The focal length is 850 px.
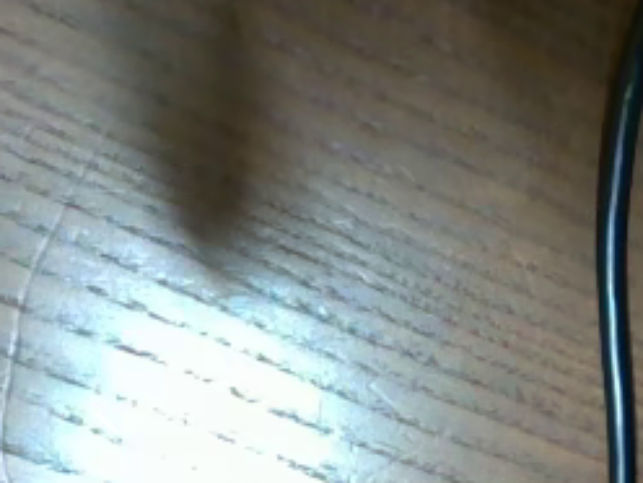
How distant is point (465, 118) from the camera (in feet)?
0.390

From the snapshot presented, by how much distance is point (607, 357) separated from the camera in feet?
0.425

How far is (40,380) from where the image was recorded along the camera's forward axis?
0.137 metres

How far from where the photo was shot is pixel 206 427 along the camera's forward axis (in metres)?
0.138

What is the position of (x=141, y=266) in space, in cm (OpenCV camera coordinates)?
(-2.6, 0.4, 12.9)

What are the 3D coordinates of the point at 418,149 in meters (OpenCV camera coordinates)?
(0.014, -0.013, 0.121)

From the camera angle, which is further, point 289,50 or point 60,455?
point 60,455

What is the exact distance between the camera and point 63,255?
0.426ft

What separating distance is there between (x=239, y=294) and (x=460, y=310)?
0.034 meters

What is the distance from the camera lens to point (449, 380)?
13.4 cm

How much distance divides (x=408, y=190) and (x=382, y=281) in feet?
0.049

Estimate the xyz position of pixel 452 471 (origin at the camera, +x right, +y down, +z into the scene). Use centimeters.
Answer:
(2.2, 3.9, 14.0)

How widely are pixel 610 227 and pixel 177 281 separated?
2.57 inches

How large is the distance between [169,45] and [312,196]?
28mm

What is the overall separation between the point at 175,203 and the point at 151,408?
35mm

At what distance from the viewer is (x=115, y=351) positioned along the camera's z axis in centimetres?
13.5

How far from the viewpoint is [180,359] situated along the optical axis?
0.134 meters

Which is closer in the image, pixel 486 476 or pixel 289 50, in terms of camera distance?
pixel 289 50

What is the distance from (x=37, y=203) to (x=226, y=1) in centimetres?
4.0

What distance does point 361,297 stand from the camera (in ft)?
0.425

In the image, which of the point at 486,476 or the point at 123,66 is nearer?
the point at 123,66
